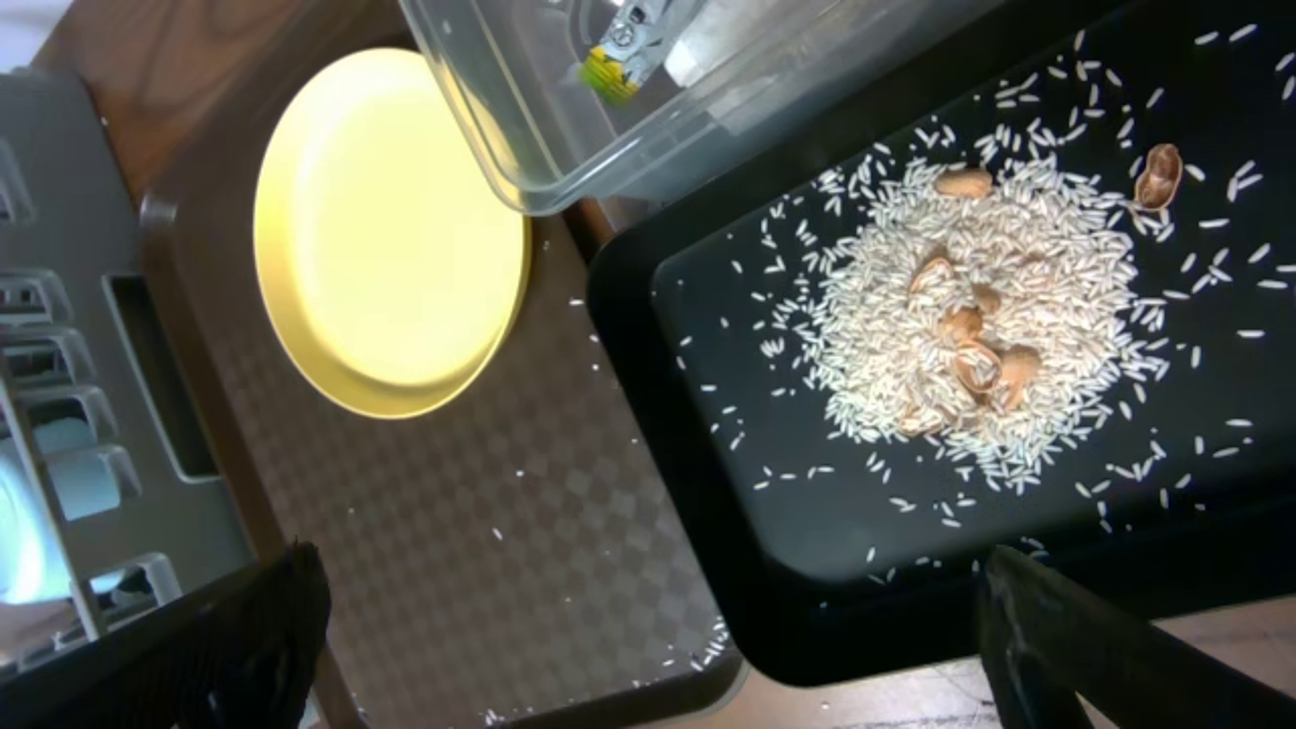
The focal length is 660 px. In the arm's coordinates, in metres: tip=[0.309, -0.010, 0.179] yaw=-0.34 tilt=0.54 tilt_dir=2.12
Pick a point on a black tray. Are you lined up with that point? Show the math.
Black tray: pixel (831, 628)
Where the gripper would land: (839, 407)
Error right in the image ≈ 0.001 m
Error up in the image ≈ -0.092 m
Image right, in the arm's axes = (cos(yaw), sin(yaw)) = (cos(-0.34), sin(-0.34)) = (0.943, -0.333)
Image up, in the arm's axes = (-sin(yaw), cos(yaw)) = (0.333, 0.943)
Move = error right × image right + error up × image up = 0.001 × (0.943, -0.333) + (-0.092) × (0.333, 0.943) = (-0.030, -0.087) m
Target = tip + move = (0.309, -0.010) + (-0.030, -0.087) = (0.279, -0.097) m
Distance to move = √((-0.030)² + (-0.087)²) = 0.092 m
Lined up (within 0.02 m)? 0.092 ≥ 0.02, so no
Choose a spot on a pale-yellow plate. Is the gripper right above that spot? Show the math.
Pale-yellow plate: pixel (389, 239)
Where the gripper would land: (839, 407)
Error right in the image ≈ -0.235 m
Error up in the image ≈ 0.073 m
Image right, in the arm's axes = (cos(yaw), sin(yaw)) = (cos(-0.34), sin(-0.34)) = (0.943, -0.333)
Image up, in the arm's axes = (-sin(yaw), cos(yaw)) = (0.333, 0.943)
Move = error right × image right + error up × image up = -0.235 × (0.943, -0.333) + 0.073 × (0.333, 0.943) = (-0.197, 0.147) m
Target = tip + move = (0.309, -0.010) + (-0.197, 0.147) = (0.112, 0.137) m
Distance to move = √((-0.197)² + 0.147²) = 0.246 m
Lined up (within 0.02 m)? 0.246 ≥ 0.02, so no
